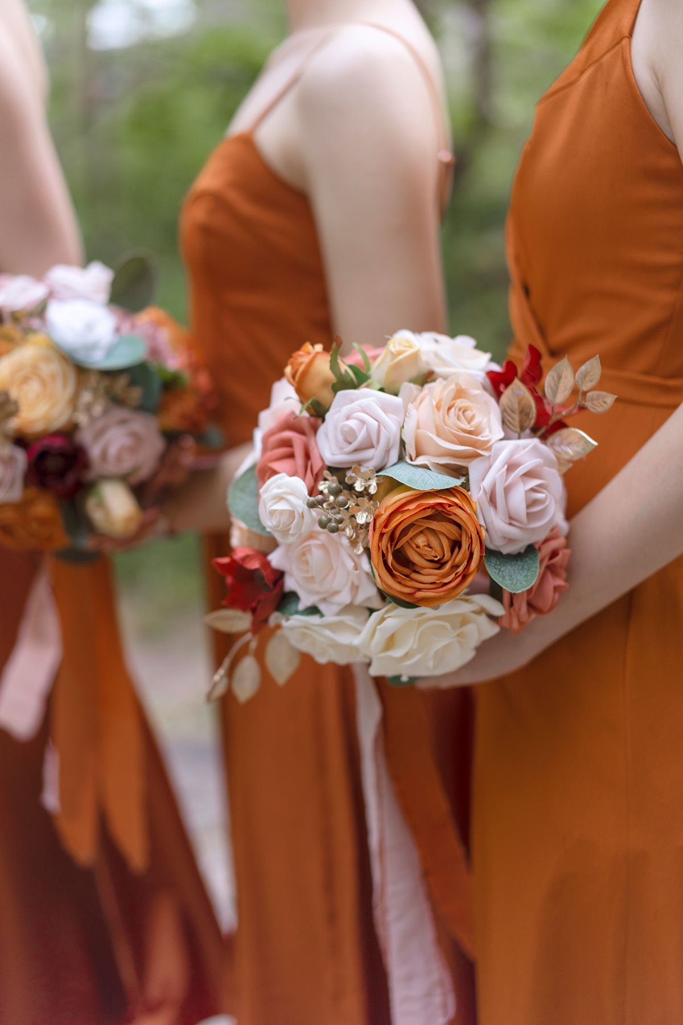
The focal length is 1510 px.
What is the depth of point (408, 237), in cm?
121.8
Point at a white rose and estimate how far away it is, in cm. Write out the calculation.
Pixel: (428, 636)
Opposite edges: (362, 653), (502, 614)
Apparent size = sqrt((502 - 362)^2 + (653 - 614)^2) = 145 px
Physical size: about 9.5 cm
Depth = focal length * physical size / apparent size = 1510 * 9.5 / 145 = 98.9 cm
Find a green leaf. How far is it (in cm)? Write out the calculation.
Pixel: (420, 476)
Opposite edges: (378, 471), (463, 483)
Apparent size = sqrt((463 - 378)^2 + (483 - 471)^2) = 86 px
Physical size: about 5.4 cm
Depth = focal length * physical size / apparent size = 1510 * 5.4 / 86 = 94.8 cm
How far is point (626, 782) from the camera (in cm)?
102.1
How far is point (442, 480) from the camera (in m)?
0.938
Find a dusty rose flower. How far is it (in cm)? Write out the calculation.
Pixel: (518, 494)
Opposite edges: (517, 440), (518, 550)
Apparent size = sqrt((518 - 517)^2 + (550 - 440)^2) = 110 px
Physical size: about 7.0 cm
Depth = focal length * physical size / apparent size = 1510 * 7.0 / 110 = 96.1 cm
